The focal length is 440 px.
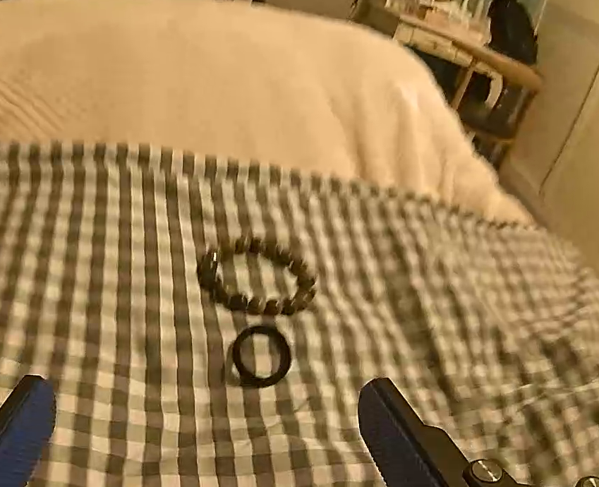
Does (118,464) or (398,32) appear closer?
(118,464)

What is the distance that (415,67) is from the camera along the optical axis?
63.6cm

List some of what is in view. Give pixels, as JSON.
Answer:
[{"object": "beaded bracelet", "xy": [257, 274]}, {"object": "black ring", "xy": [260, 357]}]

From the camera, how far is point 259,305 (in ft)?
0.893

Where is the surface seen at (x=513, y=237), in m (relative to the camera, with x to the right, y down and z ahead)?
(0.220, -0.008, 0.406)

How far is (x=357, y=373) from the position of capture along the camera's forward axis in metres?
0.261

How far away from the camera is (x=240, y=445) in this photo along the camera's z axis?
0.196 m

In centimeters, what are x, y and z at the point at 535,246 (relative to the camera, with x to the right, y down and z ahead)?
(24.7, 0.0, 40.2)

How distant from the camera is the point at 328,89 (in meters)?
0.482

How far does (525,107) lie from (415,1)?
2.588 ft

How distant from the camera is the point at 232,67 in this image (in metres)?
0.426

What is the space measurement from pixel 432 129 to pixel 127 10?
15.68 inches

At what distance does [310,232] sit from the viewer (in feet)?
1.100

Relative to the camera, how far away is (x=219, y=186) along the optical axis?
12.93 inches

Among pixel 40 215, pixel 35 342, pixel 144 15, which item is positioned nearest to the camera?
pixel 35 342

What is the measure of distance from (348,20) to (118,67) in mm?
1734

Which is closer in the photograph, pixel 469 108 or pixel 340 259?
pixel 340 259

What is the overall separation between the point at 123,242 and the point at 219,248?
0.217 ft
